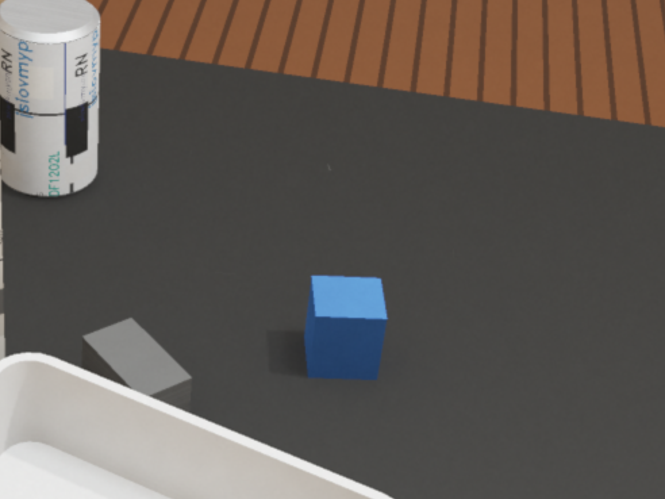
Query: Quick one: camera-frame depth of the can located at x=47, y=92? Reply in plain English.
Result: The can located at x=47, y=92 appears at a camera distance of 96.4 cm.
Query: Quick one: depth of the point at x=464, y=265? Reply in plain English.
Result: The point at x=464, y=265 appears at a camera distance of 100.4 cm.
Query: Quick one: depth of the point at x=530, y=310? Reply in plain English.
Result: The point at x=530, y=310 appears at a camera distance of 97.4 cm.
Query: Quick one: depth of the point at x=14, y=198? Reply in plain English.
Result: The point at x=14, y=198 appears at a camera distance of 101.2 cm.
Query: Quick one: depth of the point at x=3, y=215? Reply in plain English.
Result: The point at x=3, y=215 appears at a camera distance of 99.5 cm.
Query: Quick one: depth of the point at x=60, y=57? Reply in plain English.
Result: The point at x=60, y=57 appears at a camera distance of 95.2 cm.
